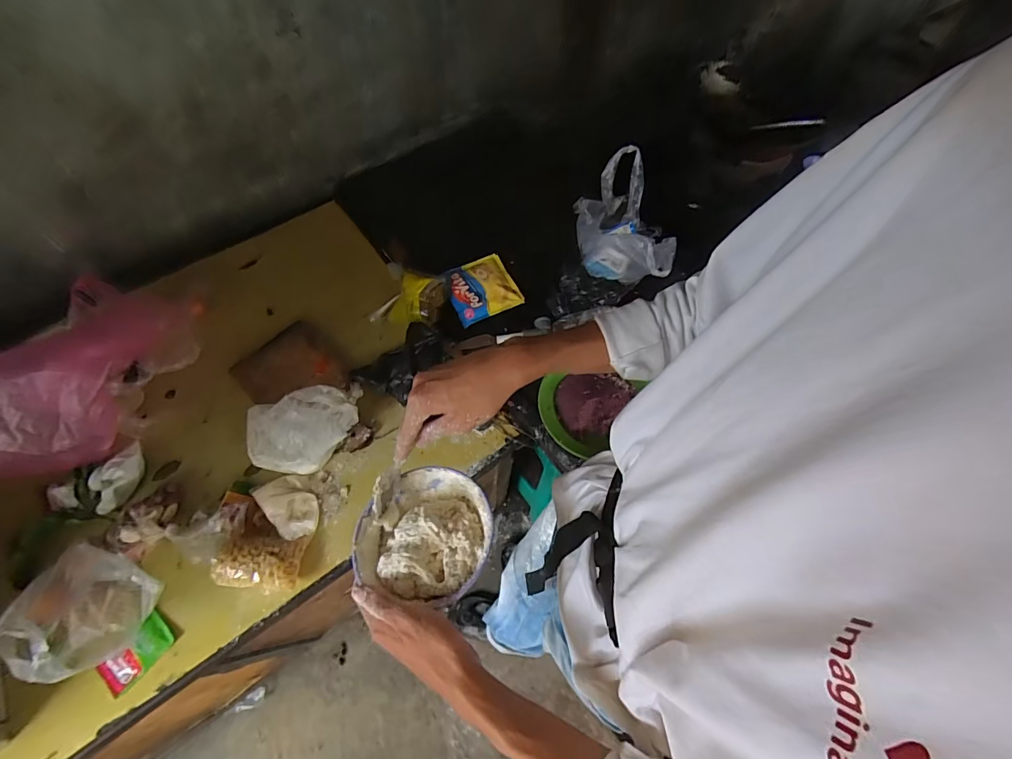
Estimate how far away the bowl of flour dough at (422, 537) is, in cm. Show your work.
Endpoints: (354, 536), (493, 536)
Real size ≈ 14.9 cm
Size in pixels = 493 − 354 = 139 px
Focal length ≈ 430 px
Distance from the camera = focal length × real size / size in pixels = 430 × 14.9 / 139 = 46.1 cm
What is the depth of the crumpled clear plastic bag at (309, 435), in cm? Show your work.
Endpoints: (245, 422), (358, 422)
Real size ≈ 19.1 cm
Size in pixels = 358 − 245 = 113 px
Distance from the camera = focal length × real size / size in pixels = 430 × 19.1 / 113 = 72.7 cm
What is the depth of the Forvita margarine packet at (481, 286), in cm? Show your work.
Endpoints: (451, 304), (512, 278)
Real size ≈ 13.7 cm
Size in pixels = √((512 − 451)² + (304 − 278)²) = 66 px
Distance from the camera = focal length × real size / size in pixels = 430 × 13.7 / 66 = 89.3 cm
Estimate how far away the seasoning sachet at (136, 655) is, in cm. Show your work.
Endpoints: (106, 686), (169, 623)
Real size ≈ 12.8 cm
Size in pixels = √((169 − 106)² + (686 − 623)²) = 89 px
Distance from the camera = focal length × real size / size in pixels = 430 × 12.8 / 89 = 61.8 cm
